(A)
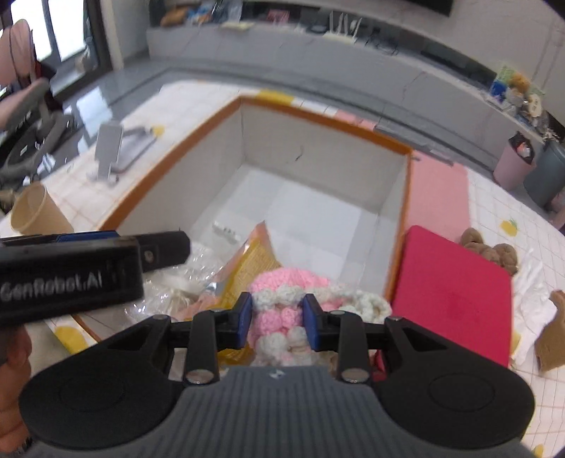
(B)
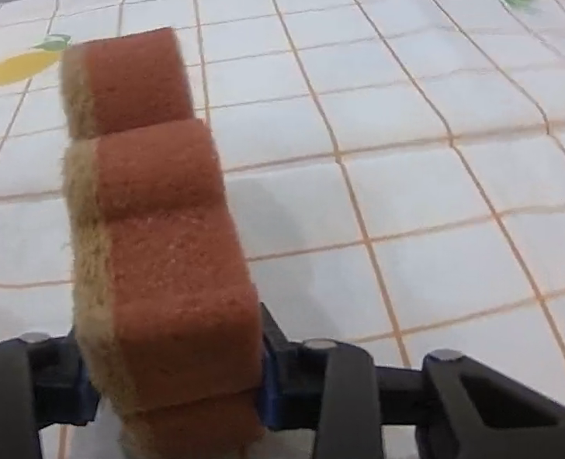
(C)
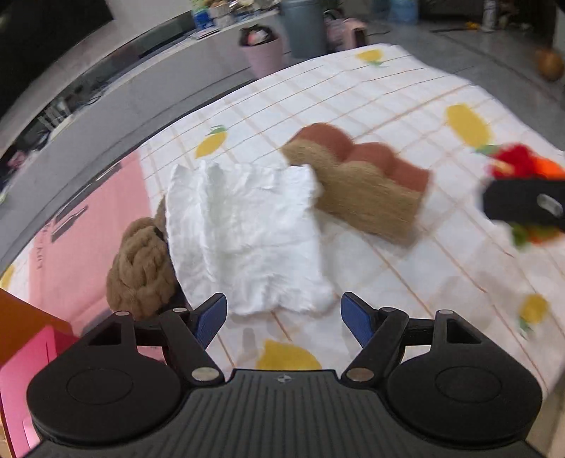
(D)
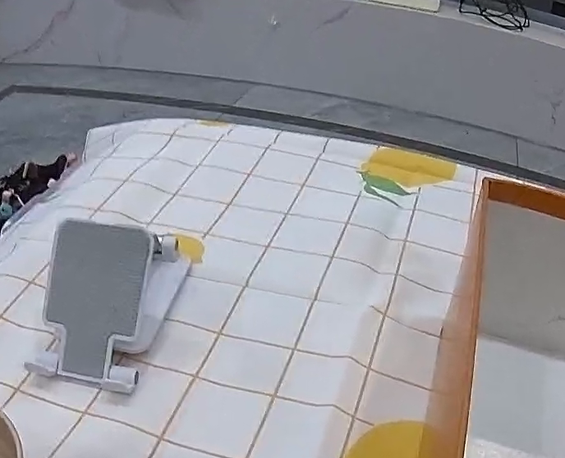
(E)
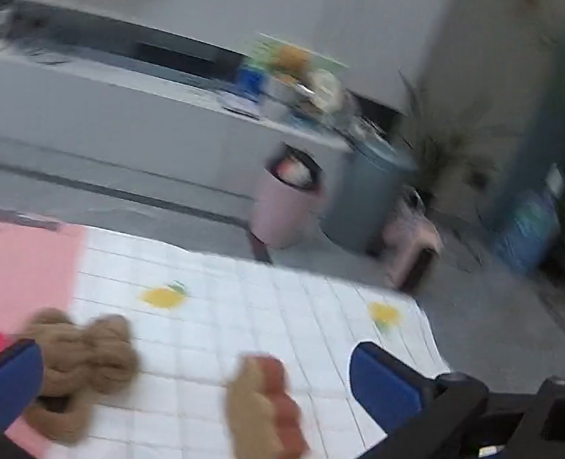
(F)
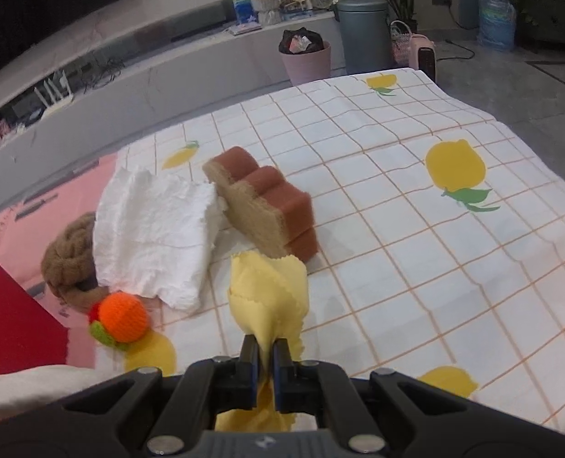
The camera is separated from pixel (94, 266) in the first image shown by 0.084 m.
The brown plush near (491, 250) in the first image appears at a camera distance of 0.259 m.
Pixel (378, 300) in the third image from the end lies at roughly 0.416 m from the camera.
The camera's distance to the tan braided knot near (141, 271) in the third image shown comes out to 0.180 m.
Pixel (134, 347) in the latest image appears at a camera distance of 0.253 m.
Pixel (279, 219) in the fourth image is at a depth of 0.491 m.
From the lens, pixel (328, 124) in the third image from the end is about 1.642 m away.
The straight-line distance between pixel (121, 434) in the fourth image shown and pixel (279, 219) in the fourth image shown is 0.229 m.
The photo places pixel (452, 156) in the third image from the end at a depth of 1.536 m.
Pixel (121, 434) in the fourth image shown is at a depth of 0.313 m.
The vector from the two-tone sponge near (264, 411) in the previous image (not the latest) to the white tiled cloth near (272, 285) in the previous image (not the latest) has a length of 0.300 m.
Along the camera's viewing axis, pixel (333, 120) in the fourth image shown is 1.668 m out.
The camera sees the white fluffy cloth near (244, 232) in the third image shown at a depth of 0.190 m.
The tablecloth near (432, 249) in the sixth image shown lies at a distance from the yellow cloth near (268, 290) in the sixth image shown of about 0.176 m.
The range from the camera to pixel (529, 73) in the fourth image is 1.567 m.
